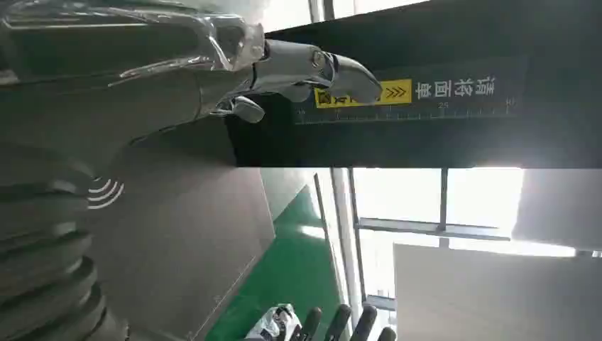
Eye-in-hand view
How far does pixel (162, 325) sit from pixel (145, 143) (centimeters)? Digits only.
16.7

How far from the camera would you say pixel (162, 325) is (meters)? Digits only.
0.278

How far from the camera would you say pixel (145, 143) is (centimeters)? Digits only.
27.2

